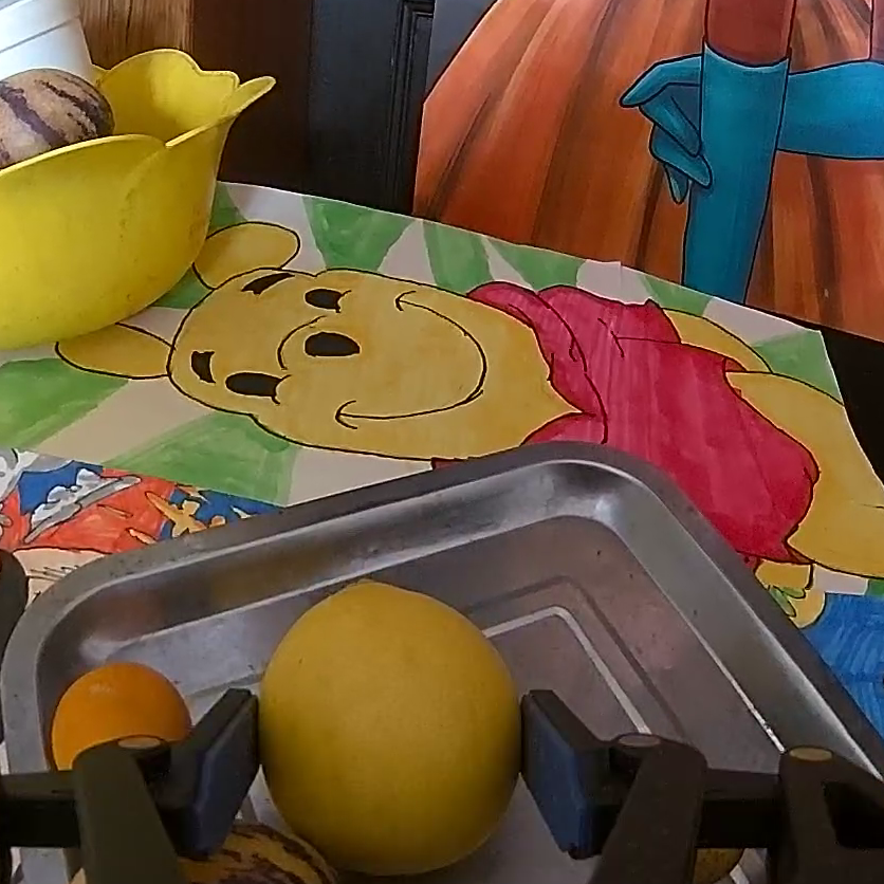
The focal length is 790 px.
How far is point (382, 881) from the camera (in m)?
0.164
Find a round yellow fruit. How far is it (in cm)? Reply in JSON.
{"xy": [388, 731], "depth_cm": 13.4}
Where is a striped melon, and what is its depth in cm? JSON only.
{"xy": [266, 879], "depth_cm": 12.2}
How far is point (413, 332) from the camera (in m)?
0.353
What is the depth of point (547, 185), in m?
0.616
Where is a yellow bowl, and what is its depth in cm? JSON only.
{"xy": [34, 250], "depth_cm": 25.9}
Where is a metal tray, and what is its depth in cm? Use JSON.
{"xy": [594, 525], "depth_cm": 24.6}
